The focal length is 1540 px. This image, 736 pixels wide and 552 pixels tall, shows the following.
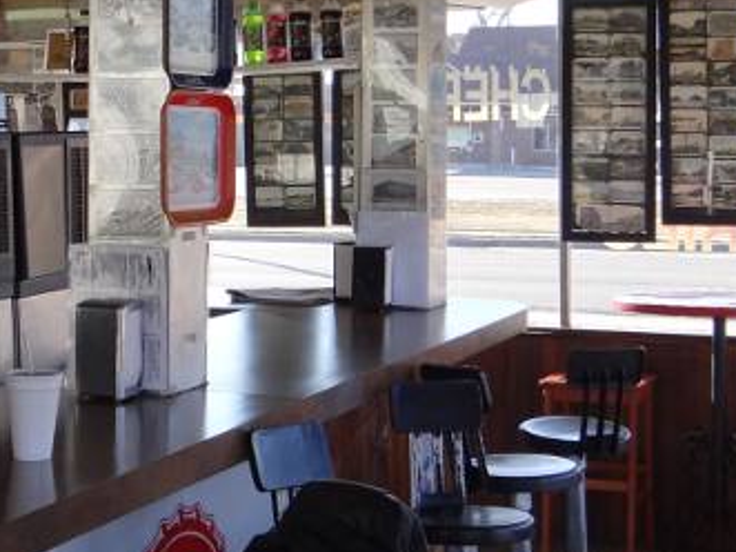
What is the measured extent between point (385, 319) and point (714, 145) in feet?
8.99

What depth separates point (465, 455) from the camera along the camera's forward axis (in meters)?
4.39

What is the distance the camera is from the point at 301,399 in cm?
380

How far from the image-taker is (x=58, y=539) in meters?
2.73

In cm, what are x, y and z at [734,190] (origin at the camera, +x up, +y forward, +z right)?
(43, 771, 179)

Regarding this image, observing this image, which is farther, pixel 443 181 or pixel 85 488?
pixel 443 181

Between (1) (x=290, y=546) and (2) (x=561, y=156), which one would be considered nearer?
(1) (x=290, y=546)

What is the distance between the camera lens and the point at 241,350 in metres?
4.71

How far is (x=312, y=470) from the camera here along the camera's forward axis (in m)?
3.48

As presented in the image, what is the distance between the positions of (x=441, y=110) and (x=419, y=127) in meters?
0.19

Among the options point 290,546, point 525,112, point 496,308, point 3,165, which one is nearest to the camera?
point 290,546

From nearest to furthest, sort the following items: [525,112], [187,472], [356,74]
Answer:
[187,472] → [356,74] → [525,112]

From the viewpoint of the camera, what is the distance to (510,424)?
7616mm

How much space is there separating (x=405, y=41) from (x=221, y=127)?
7.41ft

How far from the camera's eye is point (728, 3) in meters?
7.65

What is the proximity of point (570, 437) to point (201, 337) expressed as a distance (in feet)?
6.09

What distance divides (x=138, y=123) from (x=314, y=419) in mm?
873

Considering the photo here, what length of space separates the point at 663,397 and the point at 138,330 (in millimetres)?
4123

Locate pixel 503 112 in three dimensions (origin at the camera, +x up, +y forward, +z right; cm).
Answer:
(102, 963, 84)

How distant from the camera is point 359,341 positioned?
499cm

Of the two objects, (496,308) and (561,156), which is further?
(561,156)

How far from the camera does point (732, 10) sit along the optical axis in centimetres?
765

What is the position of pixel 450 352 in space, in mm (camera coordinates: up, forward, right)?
(-245, 5045, 262)
